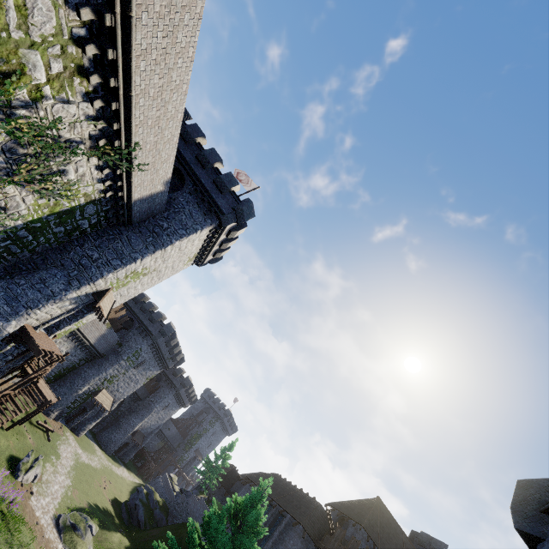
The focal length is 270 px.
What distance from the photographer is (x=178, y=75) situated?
10883 mm

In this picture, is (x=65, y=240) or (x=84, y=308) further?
(x=84, y=308)

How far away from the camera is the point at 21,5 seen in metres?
6.88

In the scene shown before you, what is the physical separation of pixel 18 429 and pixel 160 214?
22965mm

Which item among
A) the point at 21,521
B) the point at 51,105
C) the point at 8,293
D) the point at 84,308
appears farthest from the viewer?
the point at 84,308

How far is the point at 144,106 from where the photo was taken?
1119 centimetres

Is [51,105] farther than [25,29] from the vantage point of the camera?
Yes

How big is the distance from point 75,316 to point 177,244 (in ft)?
32.7

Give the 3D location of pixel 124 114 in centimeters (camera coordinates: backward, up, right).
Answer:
(-1107, 645, -604)

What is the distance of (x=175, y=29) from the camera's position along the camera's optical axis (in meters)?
9.23

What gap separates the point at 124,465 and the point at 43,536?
39.8m

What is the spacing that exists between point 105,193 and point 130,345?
30067 millimetres

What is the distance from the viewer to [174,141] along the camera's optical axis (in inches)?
562

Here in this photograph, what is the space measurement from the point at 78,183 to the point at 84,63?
19.9 ft

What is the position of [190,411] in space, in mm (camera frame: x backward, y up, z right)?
(-78688, -39221, -24221)

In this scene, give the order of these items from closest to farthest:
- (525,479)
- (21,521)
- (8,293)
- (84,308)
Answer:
(525,479) → (8,293) → (21,521) → (84,308)

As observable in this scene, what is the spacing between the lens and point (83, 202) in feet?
48.5

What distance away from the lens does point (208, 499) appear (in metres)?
45.7

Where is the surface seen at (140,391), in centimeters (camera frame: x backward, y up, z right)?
(-5034, -2147, -2462)

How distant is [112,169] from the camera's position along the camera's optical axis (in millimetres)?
13711

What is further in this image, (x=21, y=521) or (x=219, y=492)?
(x=219, y=492)

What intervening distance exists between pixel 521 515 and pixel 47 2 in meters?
21.2

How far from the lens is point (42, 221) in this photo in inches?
557
